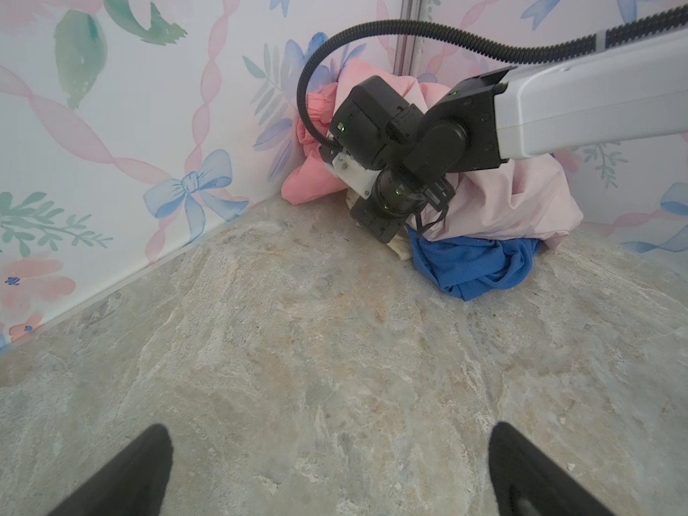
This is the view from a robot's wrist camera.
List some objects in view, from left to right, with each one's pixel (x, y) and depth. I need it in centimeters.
- blue cloth: [466, 268]; 43.3 cm
- light pink cloth: [529, 198]; 39.8 cm

